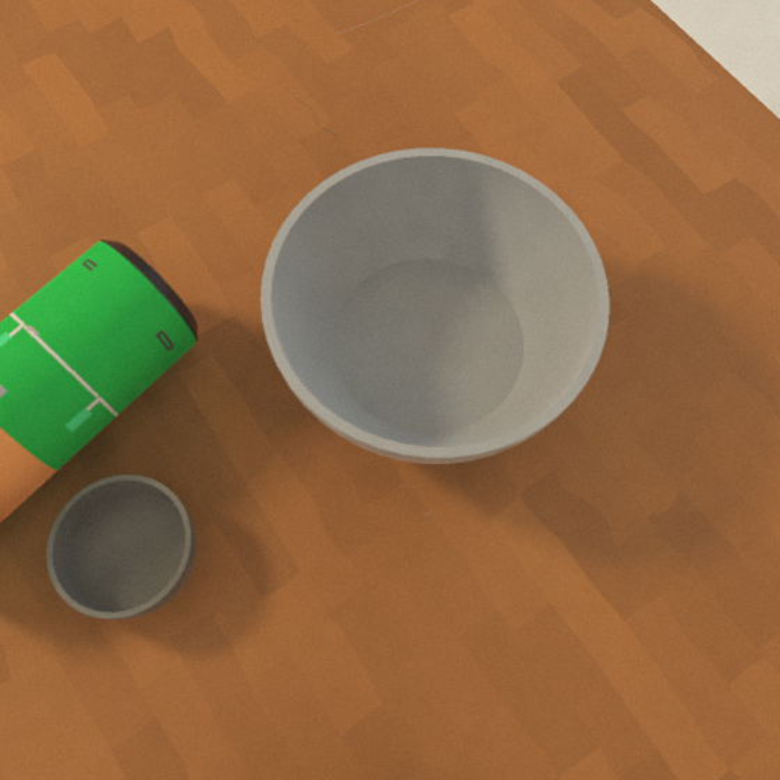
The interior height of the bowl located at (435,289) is 1.8 inches.
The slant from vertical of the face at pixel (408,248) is 39°.
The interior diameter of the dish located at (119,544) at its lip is 1.9 inches.
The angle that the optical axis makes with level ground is 69°.
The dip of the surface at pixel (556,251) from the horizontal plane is 73°.
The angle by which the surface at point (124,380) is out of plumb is 15°.
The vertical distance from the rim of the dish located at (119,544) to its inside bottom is 0.6 inches.
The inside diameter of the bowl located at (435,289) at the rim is 4.7 inches.
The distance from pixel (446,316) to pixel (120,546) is 6.2 inches.
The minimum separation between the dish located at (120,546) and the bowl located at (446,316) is 2.3 inches.
